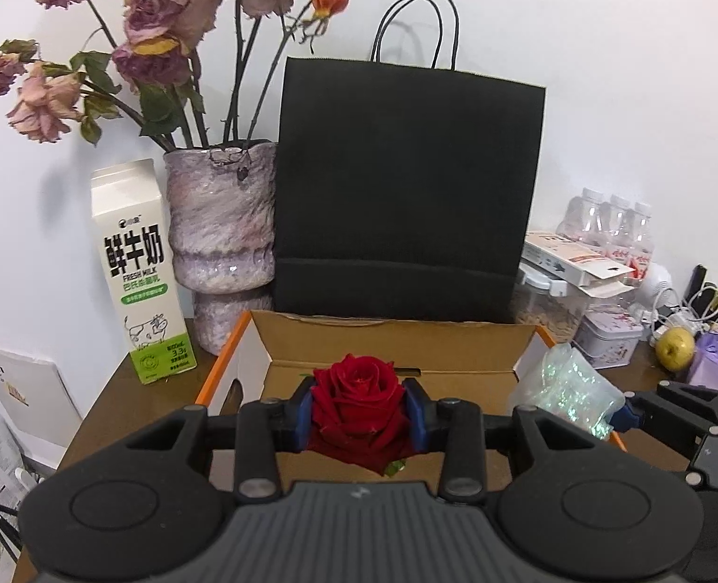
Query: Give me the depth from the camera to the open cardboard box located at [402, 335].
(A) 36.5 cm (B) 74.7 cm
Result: (A)
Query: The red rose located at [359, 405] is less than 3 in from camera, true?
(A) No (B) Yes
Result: (A)
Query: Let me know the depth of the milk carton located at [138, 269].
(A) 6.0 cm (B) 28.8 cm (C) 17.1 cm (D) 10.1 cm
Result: (B)
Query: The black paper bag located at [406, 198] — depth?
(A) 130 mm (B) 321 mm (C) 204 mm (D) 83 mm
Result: (B)
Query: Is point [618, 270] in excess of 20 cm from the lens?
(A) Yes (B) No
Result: (A)
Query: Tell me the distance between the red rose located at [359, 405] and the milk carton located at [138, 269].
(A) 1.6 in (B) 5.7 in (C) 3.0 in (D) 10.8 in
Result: (D)
